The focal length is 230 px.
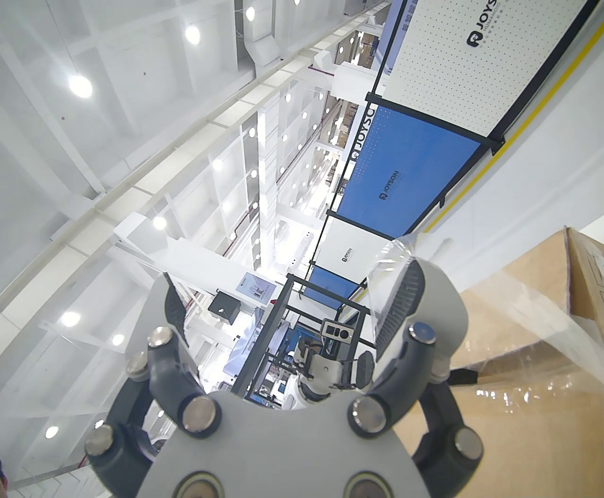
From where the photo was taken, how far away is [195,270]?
396.9 cm

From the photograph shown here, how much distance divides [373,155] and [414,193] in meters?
0.629

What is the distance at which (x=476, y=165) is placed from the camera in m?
2.072

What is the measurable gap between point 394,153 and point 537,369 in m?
2.280

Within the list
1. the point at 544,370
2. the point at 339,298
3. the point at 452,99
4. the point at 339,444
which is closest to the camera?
the point at 339,444

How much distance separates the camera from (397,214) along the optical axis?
271.4cm

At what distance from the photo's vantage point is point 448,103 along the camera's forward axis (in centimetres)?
177.2

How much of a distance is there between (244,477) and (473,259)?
196.9cm

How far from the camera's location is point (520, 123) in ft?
5.371

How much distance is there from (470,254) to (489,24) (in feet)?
5.150

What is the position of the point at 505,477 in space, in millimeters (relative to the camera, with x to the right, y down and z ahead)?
(282, 310, 279)

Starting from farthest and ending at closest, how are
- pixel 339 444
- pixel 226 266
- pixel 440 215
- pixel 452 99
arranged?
1. pixel 226 266
2. pixel 440 215
3. pixel 452 99
4. pixel 339 444

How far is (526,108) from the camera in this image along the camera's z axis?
1592mm

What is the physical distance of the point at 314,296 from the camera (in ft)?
13.100

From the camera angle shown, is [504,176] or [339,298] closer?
[339,298]

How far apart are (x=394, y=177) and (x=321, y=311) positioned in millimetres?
2571

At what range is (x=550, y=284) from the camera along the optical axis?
348 mm

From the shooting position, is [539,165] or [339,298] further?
[539,165]

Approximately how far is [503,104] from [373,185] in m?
1.241

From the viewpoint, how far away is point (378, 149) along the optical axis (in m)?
2.228

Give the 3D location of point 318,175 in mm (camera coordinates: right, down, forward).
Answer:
(736, -2779, 8511)

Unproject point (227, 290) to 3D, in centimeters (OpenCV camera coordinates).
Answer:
(-121.1, 69.6, 387.9)

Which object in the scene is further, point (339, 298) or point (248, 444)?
point (339, 298)
